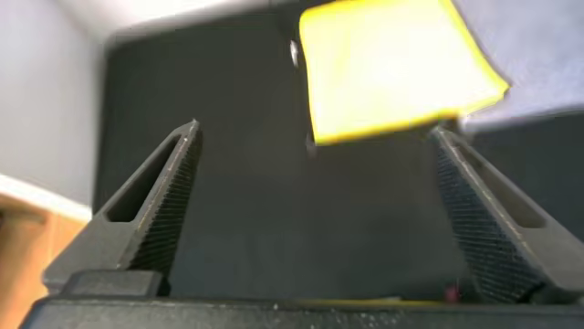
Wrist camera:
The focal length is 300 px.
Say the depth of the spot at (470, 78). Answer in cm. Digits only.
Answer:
48.7
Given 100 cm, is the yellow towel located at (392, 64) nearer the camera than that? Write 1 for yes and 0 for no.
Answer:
1
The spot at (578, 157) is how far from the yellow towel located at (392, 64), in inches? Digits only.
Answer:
11.7
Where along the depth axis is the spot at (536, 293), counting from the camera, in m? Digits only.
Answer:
0.067
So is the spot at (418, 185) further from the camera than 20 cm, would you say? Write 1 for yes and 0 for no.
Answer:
1
